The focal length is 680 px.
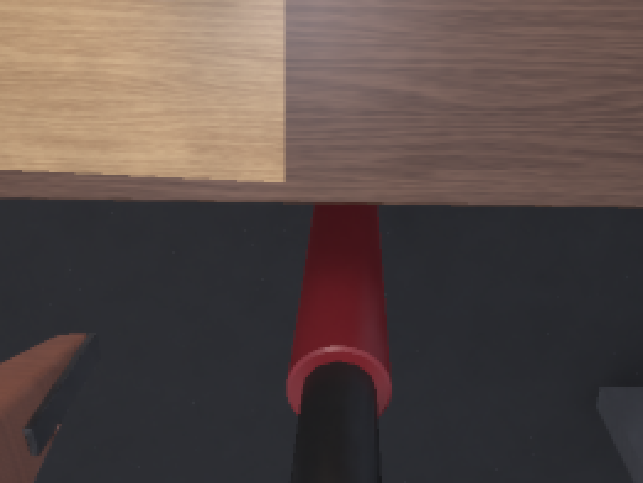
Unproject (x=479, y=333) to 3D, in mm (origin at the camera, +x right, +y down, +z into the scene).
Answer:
(386, 227, 1611)

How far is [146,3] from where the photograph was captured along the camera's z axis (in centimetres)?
47.0

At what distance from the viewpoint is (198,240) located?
1.545 metres

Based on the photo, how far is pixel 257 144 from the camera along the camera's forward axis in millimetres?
505

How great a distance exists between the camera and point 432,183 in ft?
1.678

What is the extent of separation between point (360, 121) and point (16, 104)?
0.811 ft

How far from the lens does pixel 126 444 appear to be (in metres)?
1.801

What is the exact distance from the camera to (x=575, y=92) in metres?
0.478

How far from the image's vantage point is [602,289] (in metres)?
1.546

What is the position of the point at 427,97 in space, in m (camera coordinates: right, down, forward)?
(0.077, -0.102, 0.485)

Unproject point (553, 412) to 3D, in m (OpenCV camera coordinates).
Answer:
(0.602, 0.446, 1.697)

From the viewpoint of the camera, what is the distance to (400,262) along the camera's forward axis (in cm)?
154.3

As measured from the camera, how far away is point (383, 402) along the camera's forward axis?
22.52 inches
